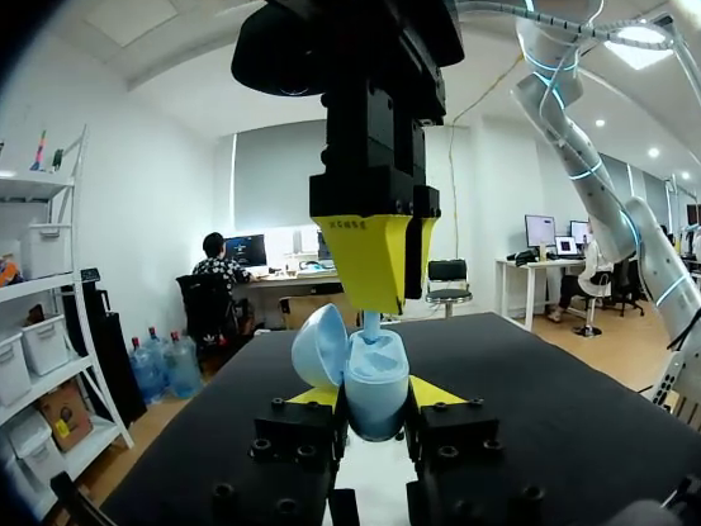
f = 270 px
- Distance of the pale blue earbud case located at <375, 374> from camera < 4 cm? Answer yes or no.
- No
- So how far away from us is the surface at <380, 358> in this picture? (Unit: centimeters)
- Around 9.8 cm
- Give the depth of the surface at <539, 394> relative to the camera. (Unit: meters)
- Around 0.271 m
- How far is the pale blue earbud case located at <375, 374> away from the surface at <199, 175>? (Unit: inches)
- Around 129.4 in
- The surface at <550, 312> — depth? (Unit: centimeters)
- Around 232.8 cm
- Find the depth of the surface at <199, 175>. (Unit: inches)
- Around 104.0 in
